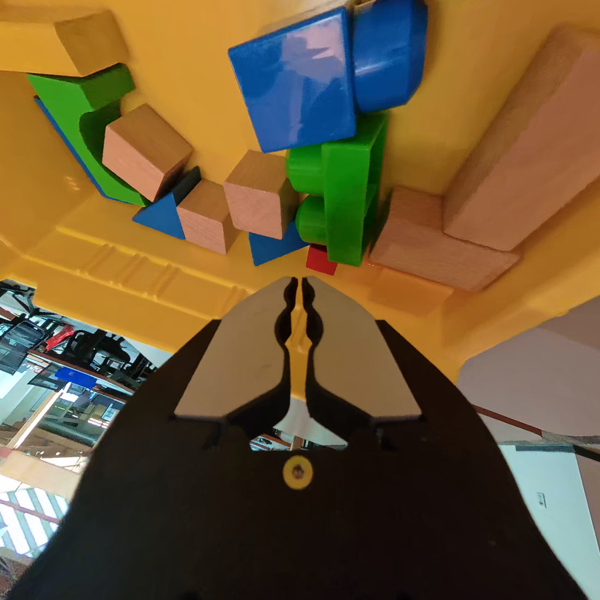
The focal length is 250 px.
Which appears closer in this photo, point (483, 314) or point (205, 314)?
point (483, 314)

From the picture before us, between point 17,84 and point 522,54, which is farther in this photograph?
point 17,84

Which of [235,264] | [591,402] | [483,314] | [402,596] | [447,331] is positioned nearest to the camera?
[402,596]

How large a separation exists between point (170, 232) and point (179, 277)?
3.4cm

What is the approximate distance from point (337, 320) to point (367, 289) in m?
0.080

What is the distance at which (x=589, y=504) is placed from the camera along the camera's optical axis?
7.042ft

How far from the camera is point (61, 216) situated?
17.3cm

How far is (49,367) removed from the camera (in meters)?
2.545

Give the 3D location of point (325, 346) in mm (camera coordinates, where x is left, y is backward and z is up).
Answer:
(-8, -83, -15)

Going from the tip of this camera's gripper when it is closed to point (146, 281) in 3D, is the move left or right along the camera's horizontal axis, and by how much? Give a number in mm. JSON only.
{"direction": "left", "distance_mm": 97}

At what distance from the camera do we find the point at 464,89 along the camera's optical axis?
0.307 feet

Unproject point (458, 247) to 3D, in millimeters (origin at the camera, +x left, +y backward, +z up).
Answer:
(-72, -115, 24)

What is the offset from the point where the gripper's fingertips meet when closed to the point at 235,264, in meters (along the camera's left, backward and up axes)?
(0.044, -0.027, 0.013)

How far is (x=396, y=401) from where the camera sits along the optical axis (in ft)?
0.218

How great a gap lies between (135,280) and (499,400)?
382 millimetres

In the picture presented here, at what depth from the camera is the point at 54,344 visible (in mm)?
4235

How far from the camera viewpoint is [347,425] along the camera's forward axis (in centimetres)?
6.8

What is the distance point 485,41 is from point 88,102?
0.157 metres

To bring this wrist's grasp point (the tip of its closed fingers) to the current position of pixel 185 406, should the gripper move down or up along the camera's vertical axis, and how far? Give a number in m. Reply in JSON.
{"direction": "down", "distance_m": 0.038}

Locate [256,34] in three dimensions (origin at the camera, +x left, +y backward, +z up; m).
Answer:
(0.017, -0.098, 0.104)

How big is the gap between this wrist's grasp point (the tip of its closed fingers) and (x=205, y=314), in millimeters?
62

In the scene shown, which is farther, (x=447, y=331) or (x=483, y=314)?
(x=447, y=331)

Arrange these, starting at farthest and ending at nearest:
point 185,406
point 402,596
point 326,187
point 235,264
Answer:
point 235,264, point 326,187, point 185,406, point 402,596

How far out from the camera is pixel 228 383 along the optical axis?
7.0 centimetres

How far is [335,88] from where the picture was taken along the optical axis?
0.259 ft

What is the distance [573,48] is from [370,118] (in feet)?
0.183

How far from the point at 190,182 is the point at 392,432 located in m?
0.164
